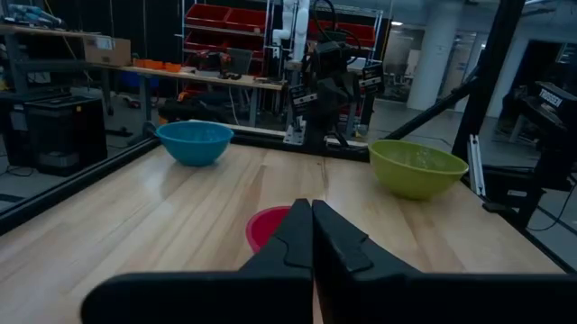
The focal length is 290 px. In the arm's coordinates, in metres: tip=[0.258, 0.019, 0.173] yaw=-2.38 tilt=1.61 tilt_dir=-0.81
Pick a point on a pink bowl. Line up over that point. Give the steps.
Pink bowl: pixel (267, 224)
Spot straight below the gripper: below the picture
Error right in the picture ~ -0.023 m
Error up in the picture ~ 0.222 m
Picture right, in the arm's axes = (cos(yaw), sin(yaw)) = (cos(-2.38), sin(-2.38)) = (-0.724, -0.690)
Picture up, in the arm's axes = (-sin(yaw), cos(yaw)) = (0.690, -0.724)
Move = error right * picture right + error up * picture up = -0.023 * (-0.724, -0.690) + 0.222 * (0.690, -0.724) = (0.170, -0.145) m
New position = tip + move = (0.258, 0.019) + (0.170, -0.145) = (0.428, -0.126) m
Length of the move = sqrt(0.170**2 + (-0.145)**2) = 0.223 m
Already lined up (within 0.02 m)? 0.223 >= 0.02, so no
